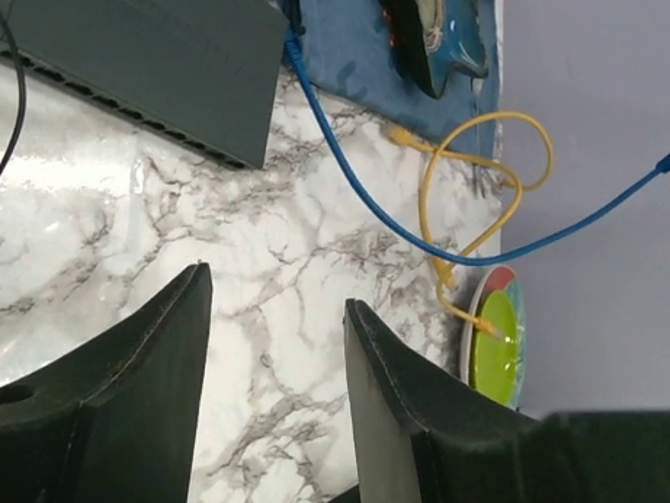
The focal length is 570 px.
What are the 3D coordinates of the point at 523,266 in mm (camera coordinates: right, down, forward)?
(261, 21, 803)

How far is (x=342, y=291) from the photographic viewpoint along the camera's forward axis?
0.458m

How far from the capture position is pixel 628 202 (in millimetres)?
735

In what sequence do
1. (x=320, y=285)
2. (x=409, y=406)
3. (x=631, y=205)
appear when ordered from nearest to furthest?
(x=409, y=406)
(x=320, y=285)
(x=631, y=205)

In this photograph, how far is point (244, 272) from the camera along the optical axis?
0.363m

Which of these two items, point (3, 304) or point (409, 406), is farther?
point (3, 304)

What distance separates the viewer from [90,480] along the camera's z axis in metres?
0.059

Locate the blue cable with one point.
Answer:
(398, 228)

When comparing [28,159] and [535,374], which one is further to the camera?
[535,374]

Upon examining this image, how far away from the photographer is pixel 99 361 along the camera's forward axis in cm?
9.4

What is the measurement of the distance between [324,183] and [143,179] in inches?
6.61

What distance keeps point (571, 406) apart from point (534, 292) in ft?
0.511

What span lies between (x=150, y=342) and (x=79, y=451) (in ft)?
0.143

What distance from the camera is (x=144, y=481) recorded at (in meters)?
0.079

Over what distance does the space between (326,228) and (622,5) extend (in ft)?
1.875

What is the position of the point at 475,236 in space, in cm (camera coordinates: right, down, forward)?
(17.1, -1.9, 70.5)

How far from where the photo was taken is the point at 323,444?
44.1 centimetres

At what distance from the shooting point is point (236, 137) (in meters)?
0.318
